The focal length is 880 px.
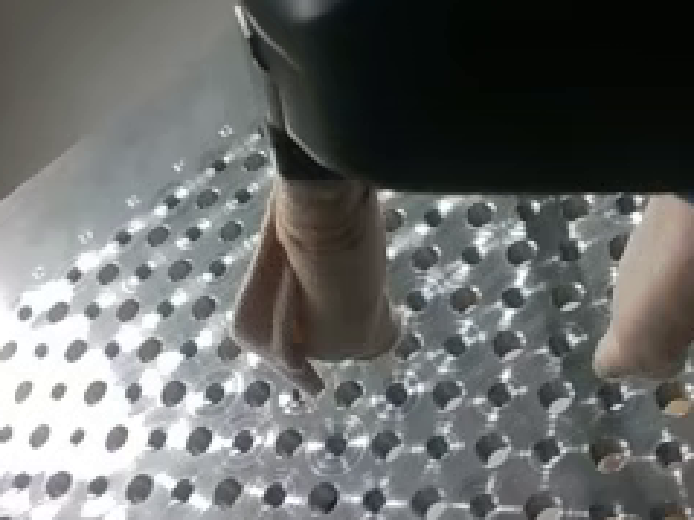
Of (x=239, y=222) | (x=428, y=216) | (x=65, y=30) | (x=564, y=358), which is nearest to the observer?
(x=564, y=358)

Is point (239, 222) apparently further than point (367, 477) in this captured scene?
Yes

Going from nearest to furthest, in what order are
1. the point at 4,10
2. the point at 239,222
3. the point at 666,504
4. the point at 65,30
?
the point at 666,504
the point at 239,222
the point at 65,30
the point at 4,10

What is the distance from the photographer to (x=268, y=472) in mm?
234

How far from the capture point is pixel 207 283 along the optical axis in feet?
0.925

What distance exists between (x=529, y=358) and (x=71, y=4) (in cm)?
189.4

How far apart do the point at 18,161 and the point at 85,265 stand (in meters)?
1.445

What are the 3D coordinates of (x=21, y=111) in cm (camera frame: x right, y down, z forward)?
(-60.3, -27.7, 175.3)

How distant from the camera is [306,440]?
0.234 meters

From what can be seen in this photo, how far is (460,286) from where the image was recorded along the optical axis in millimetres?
240

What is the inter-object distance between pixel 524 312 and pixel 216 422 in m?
0.091

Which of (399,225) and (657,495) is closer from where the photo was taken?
(657,495)

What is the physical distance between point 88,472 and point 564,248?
148mm

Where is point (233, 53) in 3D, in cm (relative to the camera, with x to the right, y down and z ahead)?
(-4.2, -7.8, 34.4)

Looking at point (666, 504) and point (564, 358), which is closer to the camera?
point (666, 504)

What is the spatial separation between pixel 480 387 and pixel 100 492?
0.112m

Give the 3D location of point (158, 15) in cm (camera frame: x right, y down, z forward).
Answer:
(-35.7, -46.7, 176.2)

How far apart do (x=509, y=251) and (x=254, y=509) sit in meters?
0.096

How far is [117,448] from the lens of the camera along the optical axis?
0.854 ft

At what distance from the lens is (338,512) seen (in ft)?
0.717

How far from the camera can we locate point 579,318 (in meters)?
0.218

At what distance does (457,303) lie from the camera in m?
0.239

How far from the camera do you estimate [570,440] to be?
0.202 metres
